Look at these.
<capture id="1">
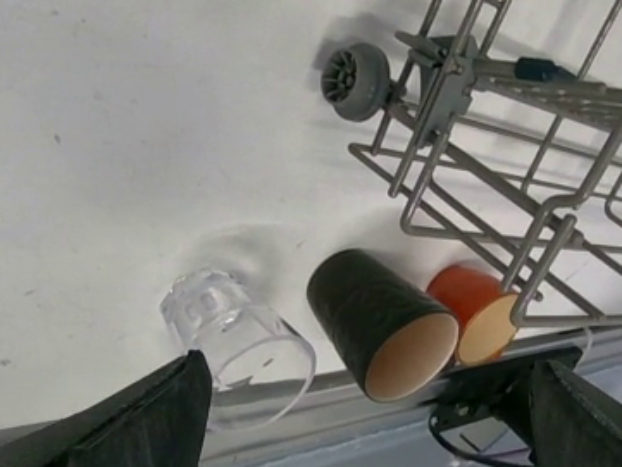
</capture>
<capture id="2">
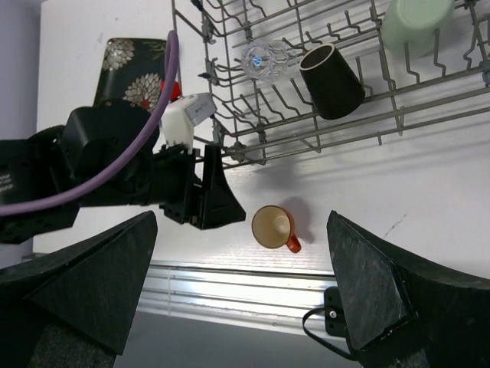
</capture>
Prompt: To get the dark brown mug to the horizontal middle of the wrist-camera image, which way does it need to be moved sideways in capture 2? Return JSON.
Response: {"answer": "left"}

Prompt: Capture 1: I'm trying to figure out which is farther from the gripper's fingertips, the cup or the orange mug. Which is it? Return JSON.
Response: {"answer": "orange mug"}

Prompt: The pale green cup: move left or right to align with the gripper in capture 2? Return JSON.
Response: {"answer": "left"}

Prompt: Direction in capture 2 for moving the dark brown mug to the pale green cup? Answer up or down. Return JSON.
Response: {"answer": "up"}

